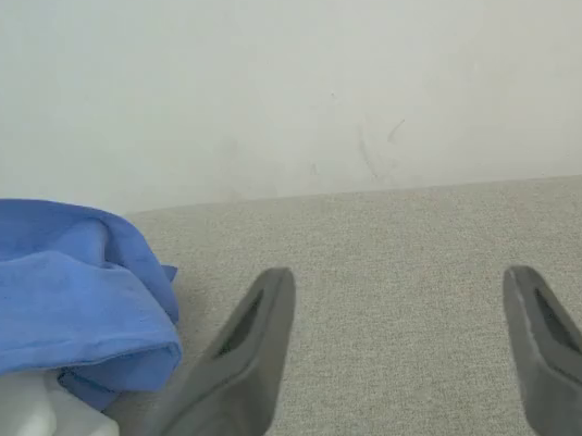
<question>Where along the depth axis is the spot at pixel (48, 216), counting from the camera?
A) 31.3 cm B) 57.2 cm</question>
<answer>A) 31.3 cm</answer>
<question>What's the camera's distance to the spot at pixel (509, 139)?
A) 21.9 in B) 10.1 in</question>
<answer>A) 21.9 in</answer>
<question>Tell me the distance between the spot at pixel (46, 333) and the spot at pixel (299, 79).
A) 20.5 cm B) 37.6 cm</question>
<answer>B) 37.6 cm</answer>
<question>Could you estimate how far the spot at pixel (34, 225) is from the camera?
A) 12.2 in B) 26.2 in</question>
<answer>A) 12.2 in</answer>
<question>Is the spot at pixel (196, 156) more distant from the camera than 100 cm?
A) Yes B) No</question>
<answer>B) No</answer>
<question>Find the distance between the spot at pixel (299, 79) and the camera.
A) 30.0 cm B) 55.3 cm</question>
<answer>B) 55.3 cm</answer>
